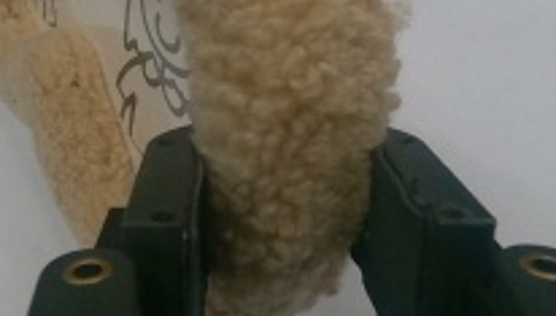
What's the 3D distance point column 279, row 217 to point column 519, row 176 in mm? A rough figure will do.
136 mm

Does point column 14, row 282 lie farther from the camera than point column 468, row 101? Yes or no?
no

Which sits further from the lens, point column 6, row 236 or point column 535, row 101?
point column 535, row 101

